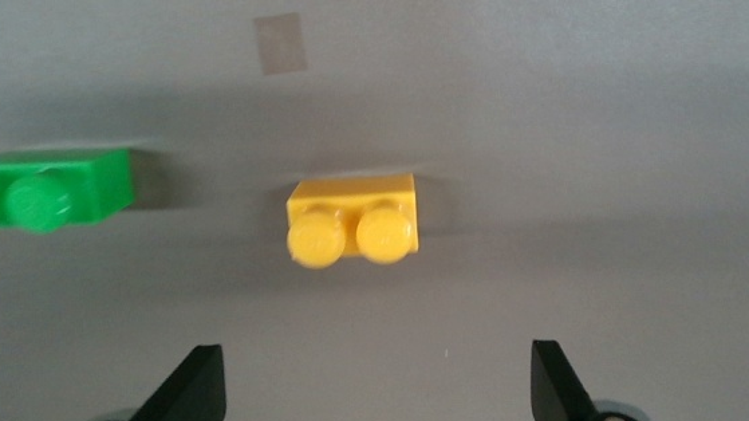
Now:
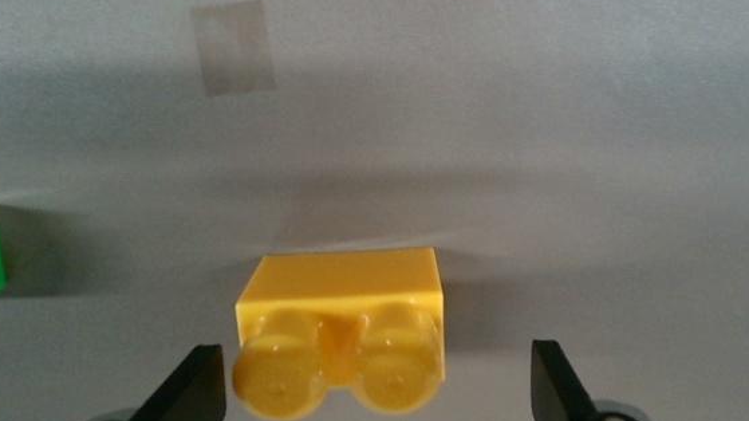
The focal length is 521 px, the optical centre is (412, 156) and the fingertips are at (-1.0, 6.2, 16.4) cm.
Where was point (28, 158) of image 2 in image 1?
[148, 118]
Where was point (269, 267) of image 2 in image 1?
[305, 184]
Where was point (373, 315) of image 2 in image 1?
[371, 206]
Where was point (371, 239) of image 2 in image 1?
[371, 169]
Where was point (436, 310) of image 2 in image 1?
[410, 202]
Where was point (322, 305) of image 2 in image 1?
[339, 201]
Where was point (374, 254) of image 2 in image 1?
[373, 178]
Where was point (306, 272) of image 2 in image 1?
[328, 187]
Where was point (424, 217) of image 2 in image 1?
[406, 154]
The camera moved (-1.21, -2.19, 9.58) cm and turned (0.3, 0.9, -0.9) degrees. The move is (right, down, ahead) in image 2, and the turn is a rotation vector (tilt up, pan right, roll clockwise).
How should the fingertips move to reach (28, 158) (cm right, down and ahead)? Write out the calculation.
Match in image 1: (148, 118)
Lens distortion: small
Corrected for the turn = (148, 118) rotated by (-0.3, -0.9, 0.9) degrees = (138, 116)
Parallax in x = 138 − 28 = 110 px
Pixels from centre = 138 − 412 = -274 px
Depth = (focal length × move right − pixels from centre × move ahead) ÷ parallax = (521 × (-1.21) − (-274) × 9.58) ÷ 110 = (-630.41 − (-2624.92)) ÷ 110 = 1994.51 ÷ 110 = 18.1 cm
Right of the camera ≈ -13.5 cm
Down from the camera ≈ 0.1 cm
Offset = (right, down, depth) − fingertips = (-13.5, 0.1, 18.1) − (-1.0, 6.2, 16.4) = (-12.5, -6.1, 1.7) cm
Is that point where the fingertips would close? no
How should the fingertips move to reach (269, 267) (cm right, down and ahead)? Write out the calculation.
Match in image 1: (305, 184)
Lens distortion: small
Corrected for the turn = (305, 184) rotated by (-0.3, -0.9, 0.9) degrees = (296, 185)
Parallax in y = 185 − 267 = -82 px
Pixels from centre = 185 − 156 = 29 px
Depth = (focal length × move down − pixels from centre × move ahead) ÷ parallax = (521 × (-2.19) − 29 × 9.58) ÷ (-82) = (-1140.99 − 277.82) ÷ (-82) = -1418.81 ÷ (-82) = 17.3 cm
Right of the camera = (x − centre x) × depth ÷ focal length = (269 − 412) × 17.3 ÷ 521 = -4.7 cm
Down from the camera = (y − centre y) × depth ÷ focal length = (267 − 156) × 17.3 ÷ 521 = 3.7 cm
Offset = (right, down, depth) − fingertips = (-4.7, 3.7, 17.3) − (-1.0, 6.2, 16.4) = (-3.7, -2.5, 0.9) cm
Is that point where the fingertips would close? no
